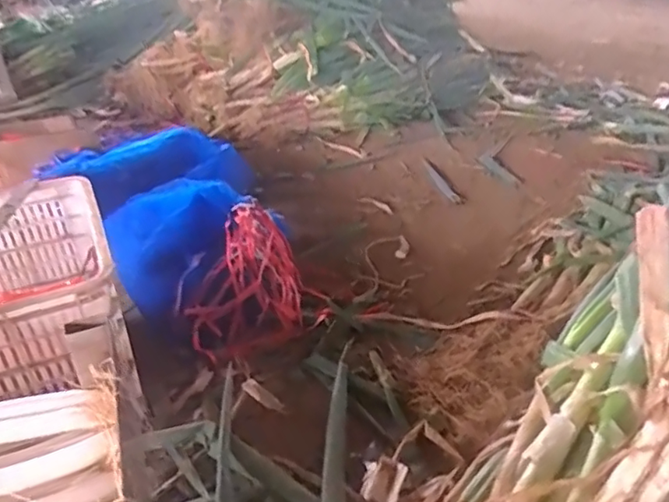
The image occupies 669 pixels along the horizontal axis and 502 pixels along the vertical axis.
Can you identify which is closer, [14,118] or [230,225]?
[230,225]

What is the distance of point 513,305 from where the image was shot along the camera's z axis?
118.4 cm

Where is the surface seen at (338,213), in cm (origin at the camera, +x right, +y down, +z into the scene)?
(1.0, -9.7, 144.0)

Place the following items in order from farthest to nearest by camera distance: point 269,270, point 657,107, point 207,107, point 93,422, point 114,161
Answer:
point 657,107 > point 207,107 > point 114,161 > point 269,270 > point 93,422

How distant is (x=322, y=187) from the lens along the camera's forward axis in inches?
59.54

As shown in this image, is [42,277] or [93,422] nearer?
[93,422]

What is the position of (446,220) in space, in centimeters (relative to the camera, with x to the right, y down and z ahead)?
(28.1, -7.7, 140.8)

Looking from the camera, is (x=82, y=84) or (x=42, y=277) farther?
(x=82, y=84)

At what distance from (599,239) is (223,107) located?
1204 mm

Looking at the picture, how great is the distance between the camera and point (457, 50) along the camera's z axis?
6.883 feet

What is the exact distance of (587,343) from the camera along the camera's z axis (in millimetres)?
723

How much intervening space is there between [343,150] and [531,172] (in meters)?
0.563

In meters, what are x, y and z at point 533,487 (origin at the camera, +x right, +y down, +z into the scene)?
(0.214, 0.255, 0.605)

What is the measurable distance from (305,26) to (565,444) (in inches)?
67.43

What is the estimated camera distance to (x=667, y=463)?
0.520 m

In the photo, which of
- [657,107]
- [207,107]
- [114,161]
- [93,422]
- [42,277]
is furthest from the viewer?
[657,107]

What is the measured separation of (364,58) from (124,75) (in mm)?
803

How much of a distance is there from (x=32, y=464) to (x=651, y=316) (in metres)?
0.624

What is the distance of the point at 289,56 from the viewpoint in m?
1.919

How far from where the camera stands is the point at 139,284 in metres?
1.063

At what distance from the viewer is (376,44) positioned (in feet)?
6.558

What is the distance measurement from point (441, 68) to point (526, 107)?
0.387m

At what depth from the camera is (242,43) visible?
6.214 feet
